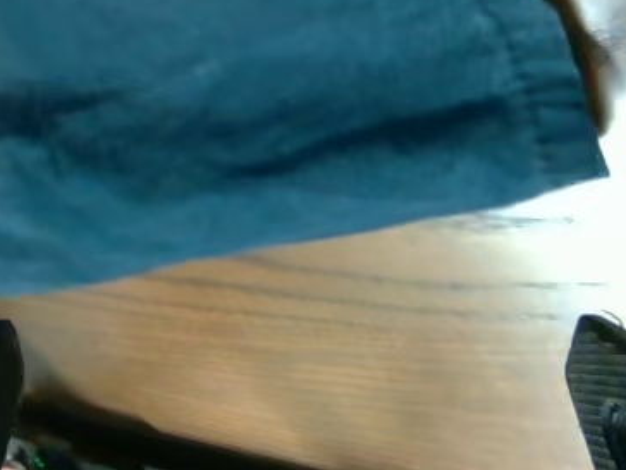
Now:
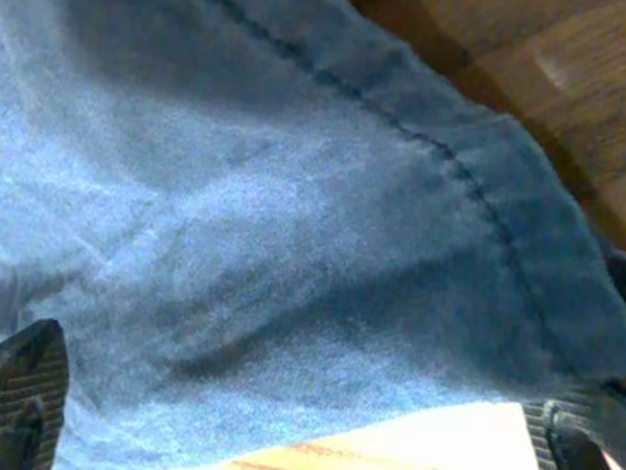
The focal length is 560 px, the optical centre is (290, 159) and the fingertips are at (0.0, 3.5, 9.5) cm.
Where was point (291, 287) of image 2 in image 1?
[348, 114]
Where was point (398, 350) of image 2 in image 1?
[438, 158]
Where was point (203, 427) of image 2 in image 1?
[246, 216]
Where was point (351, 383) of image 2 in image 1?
[395, 180]
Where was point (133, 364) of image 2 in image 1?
[181, 167]
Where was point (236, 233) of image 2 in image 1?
[301, 70]
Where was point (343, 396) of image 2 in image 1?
[386, 190]
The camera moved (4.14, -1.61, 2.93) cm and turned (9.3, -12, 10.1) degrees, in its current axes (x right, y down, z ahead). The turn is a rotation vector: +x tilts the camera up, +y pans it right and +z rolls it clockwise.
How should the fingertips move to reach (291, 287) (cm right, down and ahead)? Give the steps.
Match in image 1: (348, 114)
Lens distortion: small
With the camera's turn undone = (348, 114) rotated by (-9.3, 12, -10.1) degrees = (469, 184)
Disparity in x = 469 − 291 = 178 px
Pixels from centre = 469 − 290 = 179 px
Depth = (focal length × move right − pixels from centre × move ahead) / disparity = (560 × 4.14 − 179 × 2.93) / 178 = (2318.4 − 524.47) / 178 = 1793.93 / 178 = 10.1 cm
Right of the camera = (x − centre x) × depth / focal length = (291 − 290) × 10.1 / 560 = 0.0 cm
Down from the camera = (y − centre y) × depth / focal length = (287 − 159) × 10.1 / 560 = 2.3 cm
From the fingertips = (right, down, depth) − fingertips = (0.0, 2.3, 10.1) − (0.0, 3.5, 9.5) = (0.0, -1.2, 0.6) cm
Would the fingertips close on that exact spot? maybe
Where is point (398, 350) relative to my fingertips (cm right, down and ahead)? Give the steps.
Match in image 1: (438, 158)
Lens distortion: small
With the camera's turn undone = (438, 158) rotated by (-9.3, 12, -10.1) degrees = (580, 214)
Disparity in x = 580 − 398 = 182 px
Pixels from centre = 580 − 290 = 290 px
Depth = (focal length × move right − pixels from centre × move ahead) / disparity = (560 × 4.14 − 290 × 2.93) / 182 = (2318.4 − 849.7) / 182 = 1468.7 / 182 = 8.1 cm
Right of the camera = (x − centre x) × depth / focal length = (398 − 290) × 8.1 / 560 = 1.6 cm
Down from the camera = (y − centre y) × depth / focal length = (350 − 159) × 8.1 / 560 = 2.8 cm
From the fingertips = (right, down, depth) − fingertips = (1.6, 2.8, 8.1) − (0.0, 3.5, 9.5) = (1.6, -0.7, -1.4) cm
Would the fingertips close on that exact spot? maybe
